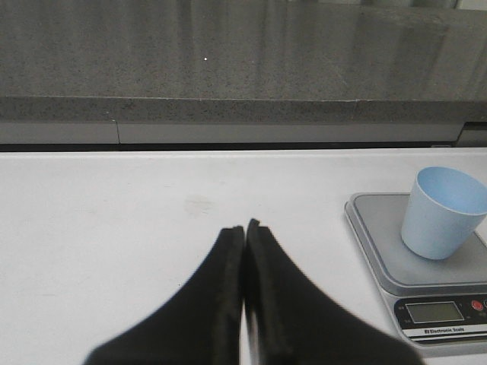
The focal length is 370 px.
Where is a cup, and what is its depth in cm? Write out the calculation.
Pixel: (427, 222)
Opposite edges: (429, 258), (460, 171)
Span in pixels = √((460 - 429)² + (258 - 171)²) = 92 px
Physical span ≈ 10.0 cm
Distance = focal length × physical span / span in pixels = 370 × 10.0 / 92 = 40.2 cm
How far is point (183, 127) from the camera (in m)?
0.59
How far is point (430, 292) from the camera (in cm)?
39.1
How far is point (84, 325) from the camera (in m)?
0.36
